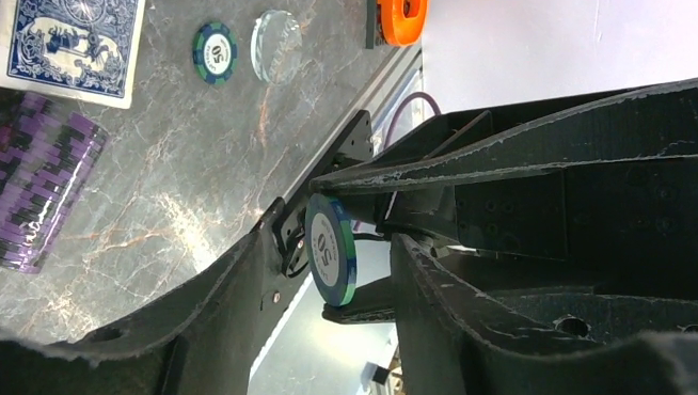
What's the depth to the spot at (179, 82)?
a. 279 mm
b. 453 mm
a
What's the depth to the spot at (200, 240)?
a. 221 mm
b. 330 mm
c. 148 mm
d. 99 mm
b
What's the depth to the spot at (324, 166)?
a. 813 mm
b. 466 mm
b
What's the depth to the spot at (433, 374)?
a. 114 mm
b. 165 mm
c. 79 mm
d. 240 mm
c
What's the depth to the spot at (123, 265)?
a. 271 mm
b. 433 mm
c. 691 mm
a
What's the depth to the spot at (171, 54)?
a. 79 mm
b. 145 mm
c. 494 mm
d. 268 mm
d
